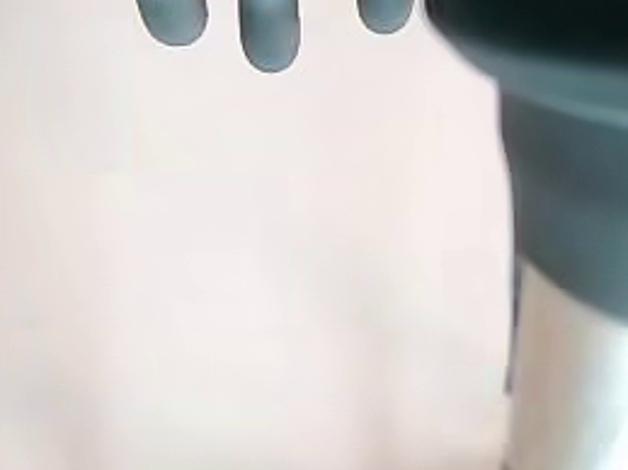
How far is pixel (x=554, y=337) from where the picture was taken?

roughly 65 mm

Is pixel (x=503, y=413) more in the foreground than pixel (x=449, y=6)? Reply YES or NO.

NO

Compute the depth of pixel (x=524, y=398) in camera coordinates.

roughly 71 mm

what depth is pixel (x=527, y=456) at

roughly 72 mm

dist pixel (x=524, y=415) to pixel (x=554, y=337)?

roughly 10 mm

